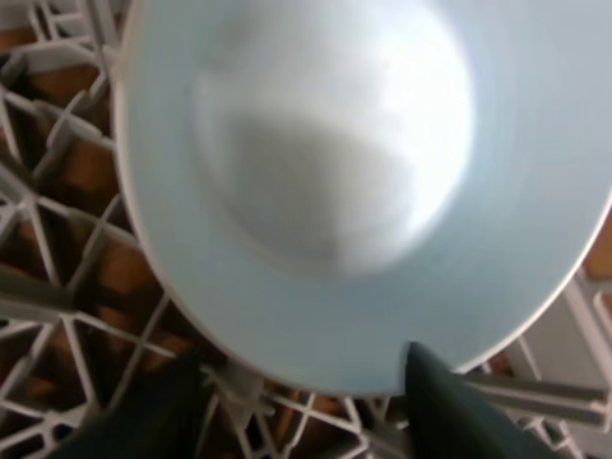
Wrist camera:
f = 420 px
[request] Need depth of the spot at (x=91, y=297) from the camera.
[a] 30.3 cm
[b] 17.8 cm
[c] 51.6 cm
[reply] b
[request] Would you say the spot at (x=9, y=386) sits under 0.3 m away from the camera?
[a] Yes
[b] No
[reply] a
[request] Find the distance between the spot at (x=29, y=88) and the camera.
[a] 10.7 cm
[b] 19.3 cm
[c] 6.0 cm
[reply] b
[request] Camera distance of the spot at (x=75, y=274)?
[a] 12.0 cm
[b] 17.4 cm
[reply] b
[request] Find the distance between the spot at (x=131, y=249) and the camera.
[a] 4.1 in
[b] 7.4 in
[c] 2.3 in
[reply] b
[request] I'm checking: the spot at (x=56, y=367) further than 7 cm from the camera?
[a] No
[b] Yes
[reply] b
